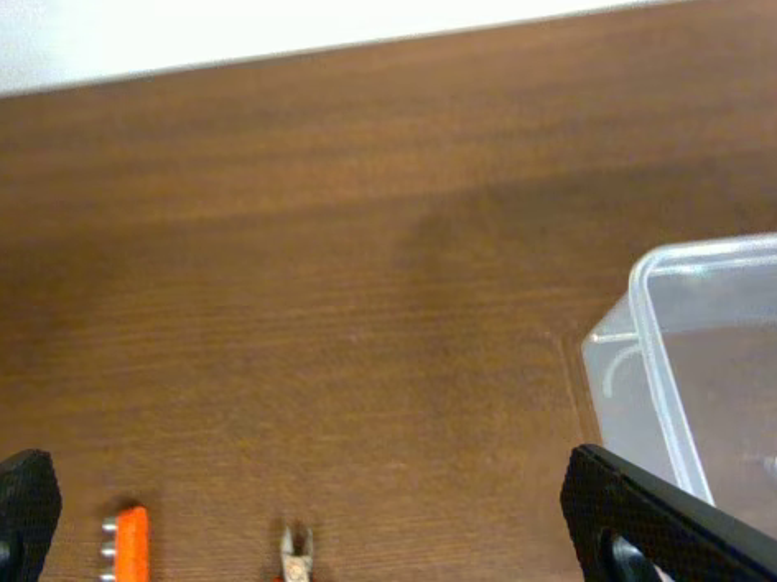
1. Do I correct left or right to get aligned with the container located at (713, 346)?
right
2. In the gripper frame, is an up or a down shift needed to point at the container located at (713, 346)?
down
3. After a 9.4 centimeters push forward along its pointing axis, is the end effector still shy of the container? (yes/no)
yes
